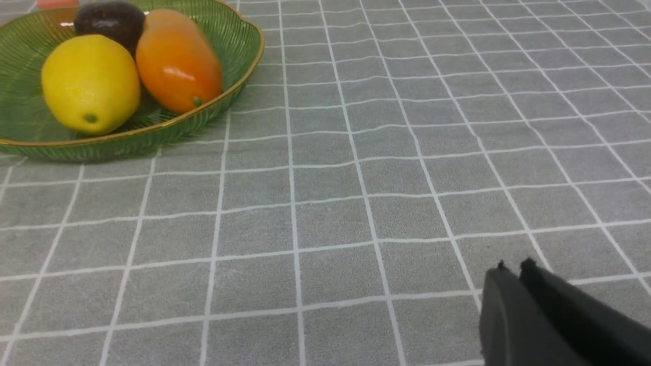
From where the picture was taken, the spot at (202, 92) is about 349 mm away.
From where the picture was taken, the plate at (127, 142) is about 312 mm away.
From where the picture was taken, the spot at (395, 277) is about 258 mm away.
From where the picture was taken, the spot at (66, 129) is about 363 mm away.
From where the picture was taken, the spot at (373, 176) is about 322 mm away.
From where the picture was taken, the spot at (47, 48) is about 425 mm away.
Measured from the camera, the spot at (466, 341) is 229 mm away.
